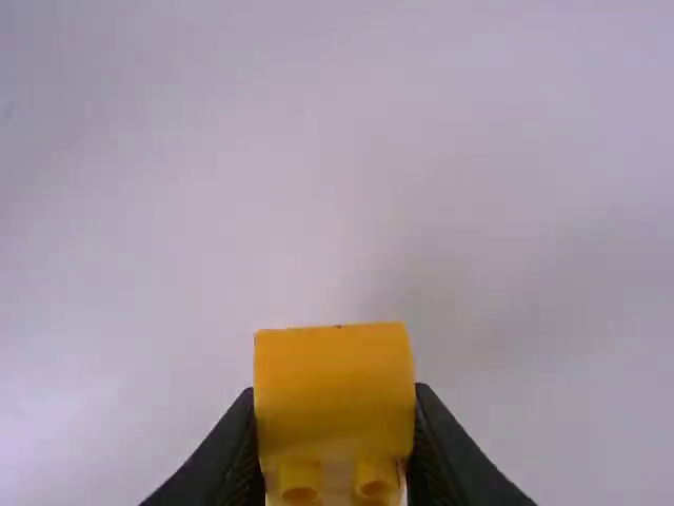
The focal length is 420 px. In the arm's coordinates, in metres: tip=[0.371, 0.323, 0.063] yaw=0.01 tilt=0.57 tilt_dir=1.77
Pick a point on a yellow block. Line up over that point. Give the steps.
Yellow block: pixel (335, 390)
Where the gripper would land: (341, 409)
Offset right in the image ≈ 0.001 m
Offset up in the image ≈ 0.008 m
Image right, in the arm's axes = (cos(yaw), sin(yaw)) = (cos(0.01), sin(0.01)) = (1.000, 0.010)
Image up, in the arm's axes = (-sin(yaw), cos(yaw)) = (-0.010, 1.000)
Move = offset right × image right + offset up × image up = 0.001 × (1.000, 0.010) + 0.008 × (-0.010, 1.000) = (0.001, 0.008) m
Target = tip + move = (0.371, 0.323) + (0.001, 0.008) = (0.372, 0.331) m
Length of the move = √(0.001² + 0.008²) = 0.008 m
Lined up to begin with (within 0.02 m)? 0.008 < 0.02, so yes
